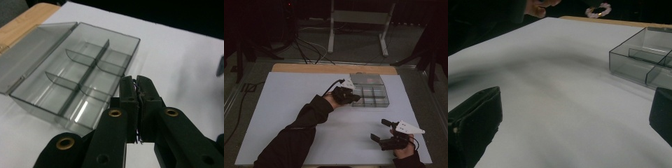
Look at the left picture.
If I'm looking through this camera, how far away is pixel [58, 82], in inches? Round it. 10
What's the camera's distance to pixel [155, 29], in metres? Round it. 0.37
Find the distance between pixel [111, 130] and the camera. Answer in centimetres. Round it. 6
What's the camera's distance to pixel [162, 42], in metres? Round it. 0.34
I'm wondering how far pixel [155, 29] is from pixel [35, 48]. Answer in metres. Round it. 0.27
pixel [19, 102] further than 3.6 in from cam Yes.
